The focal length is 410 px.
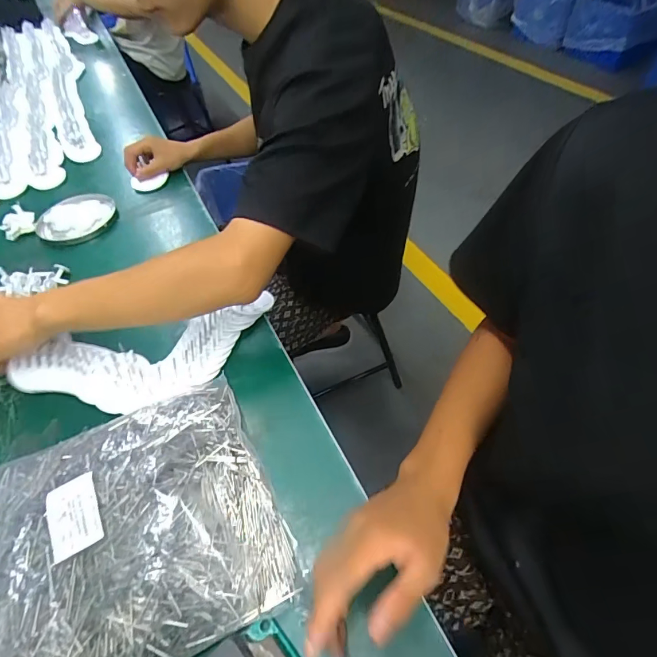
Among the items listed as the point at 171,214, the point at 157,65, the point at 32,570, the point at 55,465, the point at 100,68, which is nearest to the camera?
the point at 32,570

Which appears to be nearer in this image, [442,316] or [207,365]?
[207,365]

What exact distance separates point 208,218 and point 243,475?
0.434m

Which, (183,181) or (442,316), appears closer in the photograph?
(183,181)

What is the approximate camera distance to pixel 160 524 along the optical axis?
346 mm

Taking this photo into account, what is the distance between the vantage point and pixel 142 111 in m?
0.936

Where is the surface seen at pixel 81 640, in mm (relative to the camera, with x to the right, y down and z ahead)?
(-180, 228, 297)

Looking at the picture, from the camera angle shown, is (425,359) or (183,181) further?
(425,359)

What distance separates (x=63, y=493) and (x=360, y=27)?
0.532m

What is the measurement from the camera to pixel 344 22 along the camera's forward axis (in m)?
0.421

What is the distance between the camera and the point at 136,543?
33.4cm

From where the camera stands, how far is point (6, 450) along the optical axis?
1.426 feet

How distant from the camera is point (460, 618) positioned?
47.9 centimetres

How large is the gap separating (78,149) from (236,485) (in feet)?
2.617

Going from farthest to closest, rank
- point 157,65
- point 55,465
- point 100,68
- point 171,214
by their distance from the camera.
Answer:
point 157,65 > point 100,68 > point 171,214 > point 55,465

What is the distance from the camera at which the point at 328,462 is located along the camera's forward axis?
39.8cm

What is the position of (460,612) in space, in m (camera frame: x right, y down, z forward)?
(0.155, 0.333, 0.478)

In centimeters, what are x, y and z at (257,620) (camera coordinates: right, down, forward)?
(-5.5, 22.6, 31.6)

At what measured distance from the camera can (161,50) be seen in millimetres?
1645

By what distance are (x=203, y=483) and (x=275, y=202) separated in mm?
279

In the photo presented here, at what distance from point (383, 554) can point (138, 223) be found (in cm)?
63.1

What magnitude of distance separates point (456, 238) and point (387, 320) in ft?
2.355

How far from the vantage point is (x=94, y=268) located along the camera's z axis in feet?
2.033
